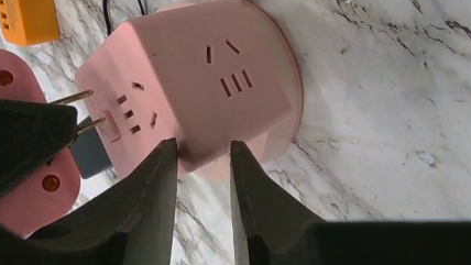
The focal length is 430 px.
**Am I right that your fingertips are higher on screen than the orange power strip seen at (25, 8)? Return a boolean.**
false

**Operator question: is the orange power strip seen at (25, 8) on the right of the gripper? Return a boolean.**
false

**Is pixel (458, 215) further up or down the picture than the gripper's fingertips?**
down

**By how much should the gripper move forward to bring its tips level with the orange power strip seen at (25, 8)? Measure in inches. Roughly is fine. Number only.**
8

